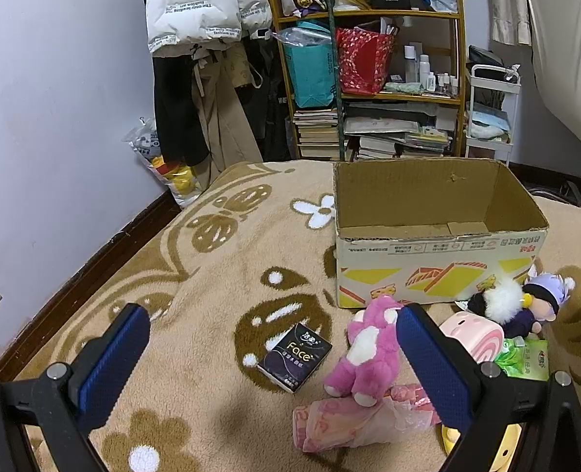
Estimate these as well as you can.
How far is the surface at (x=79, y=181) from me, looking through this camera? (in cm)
92.4 centimetres.
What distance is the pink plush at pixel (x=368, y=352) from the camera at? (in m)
0.256 metres.
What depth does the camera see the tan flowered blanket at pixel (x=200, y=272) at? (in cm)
39.8 centimetres.
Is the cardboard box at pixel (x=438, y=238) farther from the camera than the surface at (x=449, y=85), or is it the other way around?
The surface at (x=449, y=85).
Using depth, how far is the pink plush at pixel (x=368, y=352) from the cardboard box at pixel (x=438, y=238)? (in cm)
12.1 centimetres.
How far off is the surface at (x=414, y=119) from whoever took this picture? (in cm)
105.7 centimetres.
